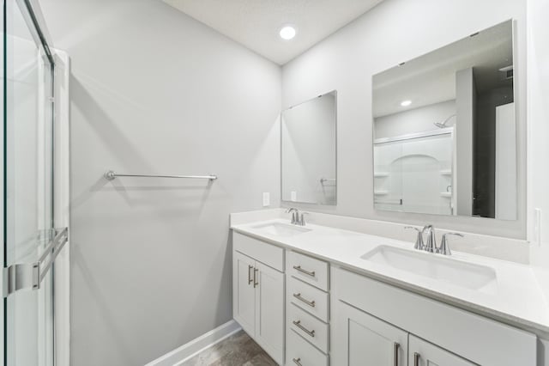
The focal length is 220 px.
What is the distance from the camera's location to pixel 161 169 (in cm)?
151

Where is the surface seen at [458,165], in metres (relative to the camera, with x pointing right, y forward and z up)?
(1.02, 1.22, 0.10)

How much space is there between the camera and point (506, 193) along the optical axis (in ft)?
3.51

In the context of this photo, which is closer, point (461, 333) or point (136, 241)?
point (461, 333)

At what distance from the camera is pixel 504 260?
3.43ft

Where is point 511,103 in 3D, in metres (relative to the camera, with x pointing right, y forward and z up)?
(1.14, 1.06, 0.38)

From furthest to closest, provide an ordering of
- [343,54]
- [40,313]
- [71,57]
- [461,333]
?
[343,54], [71,57], [40,313], [461,333]

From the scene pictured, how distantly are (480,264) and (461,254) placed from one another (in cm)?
13

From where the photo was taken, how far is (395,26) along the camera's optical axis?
56.7 inches

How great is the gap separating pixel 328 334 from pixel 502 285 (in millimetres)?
759

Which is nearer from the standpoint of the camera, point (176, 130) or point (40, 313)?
point (40, 313)

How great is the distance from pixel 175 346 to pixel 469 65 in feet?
8.26

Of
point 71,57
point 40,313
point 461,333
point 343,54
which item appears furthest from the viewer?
point 343,54

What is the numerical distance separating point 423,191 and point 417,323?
0.81 metres

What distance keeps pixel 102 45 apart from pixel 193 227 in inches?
49.4

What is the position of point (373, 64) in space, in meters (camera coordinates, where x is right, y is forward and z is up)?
(0.70, 1.56, 0.83)

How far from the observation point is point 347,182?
172 cm

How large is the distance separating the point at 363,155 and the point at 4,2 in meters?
1.76

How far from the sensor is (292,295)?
1334mm

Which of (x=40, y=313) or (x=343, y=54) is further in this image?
(x=343, y=54)

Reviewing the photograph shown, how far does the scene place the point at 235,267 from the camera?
181cm

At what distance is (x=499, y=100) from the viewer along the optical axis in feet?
3.59

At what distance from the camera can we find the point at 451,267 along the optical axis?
1.08m
